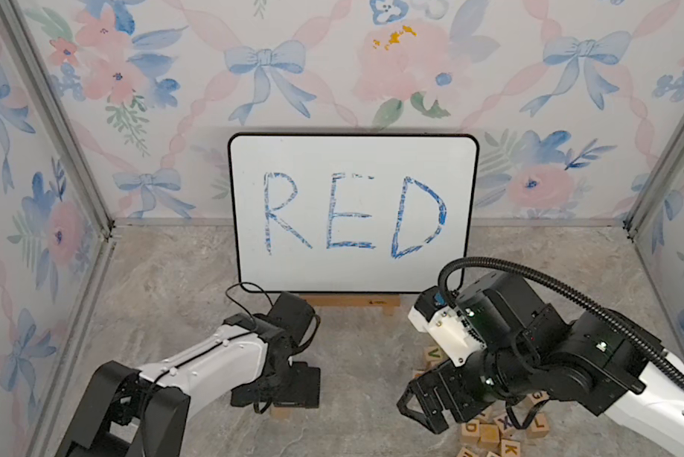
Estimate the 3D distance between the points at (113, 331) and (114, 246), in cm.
24.5
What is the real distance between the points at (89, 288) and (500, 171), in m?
0.901
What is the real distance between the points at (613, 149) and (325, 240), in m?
0.626
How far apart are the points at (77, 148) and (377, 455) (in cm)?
82.1
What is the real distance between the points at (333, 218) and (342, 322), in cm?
21.0
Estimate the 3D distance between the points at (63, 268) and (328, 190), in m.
0.572
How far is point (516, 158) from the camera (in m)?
1.147
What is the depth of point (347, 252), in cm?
101.2
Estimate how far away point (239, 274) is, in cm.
103.1
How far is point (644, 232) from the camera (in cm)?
125.3
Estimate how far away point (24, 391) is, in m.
0.972
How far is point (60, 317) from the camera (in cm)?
111.9
